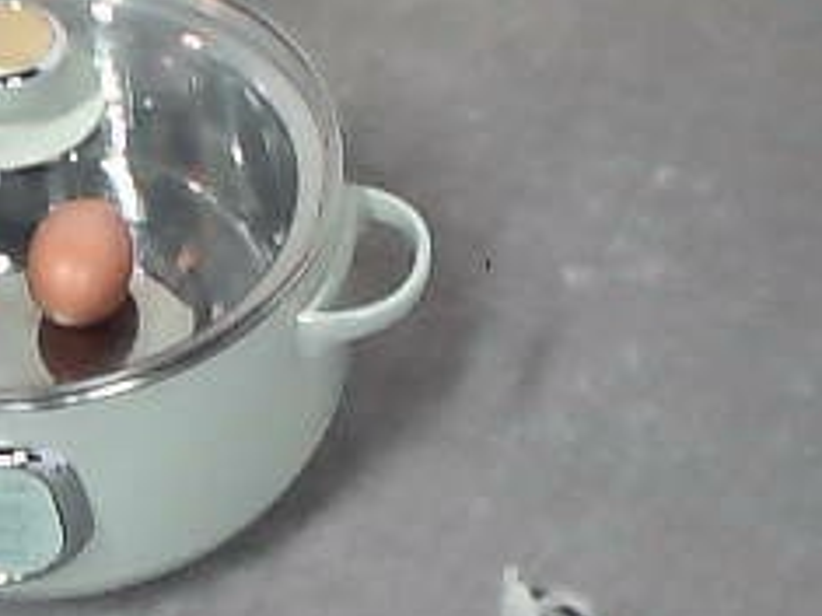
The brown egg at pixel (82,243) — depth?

Approximately 0.617 m.

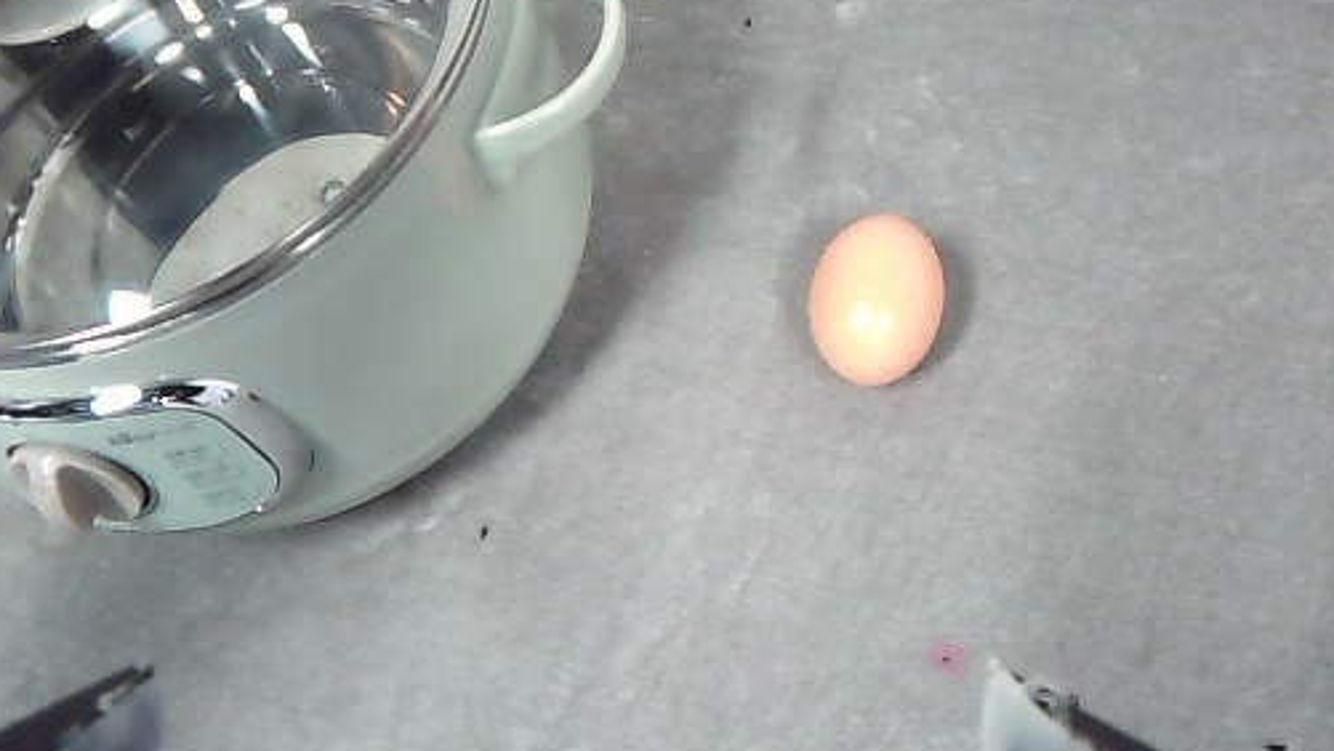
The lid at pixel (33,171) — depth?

Approximately 0.445 m.

